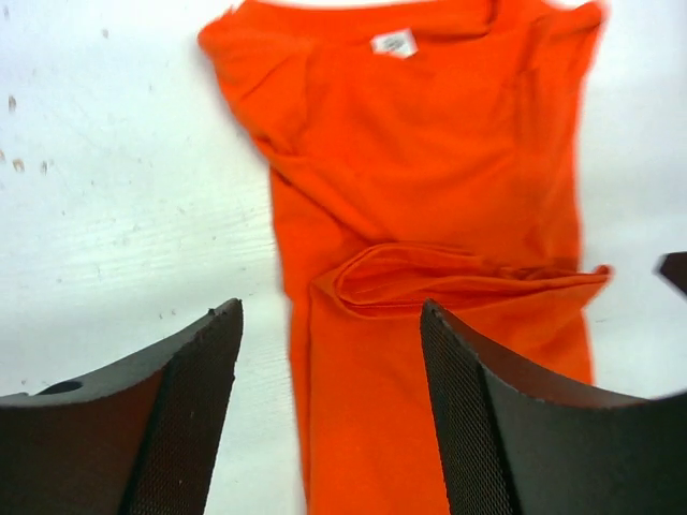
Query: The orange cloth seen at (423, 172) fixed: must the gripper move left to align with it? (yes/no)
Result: no
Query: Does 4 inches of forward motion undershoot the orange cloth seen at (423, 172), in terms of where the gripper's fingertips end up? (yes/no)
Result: yes
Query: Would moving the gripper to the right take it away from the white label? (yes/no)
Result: no
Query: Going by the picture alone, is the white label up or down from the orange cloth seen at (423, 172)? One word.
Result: up
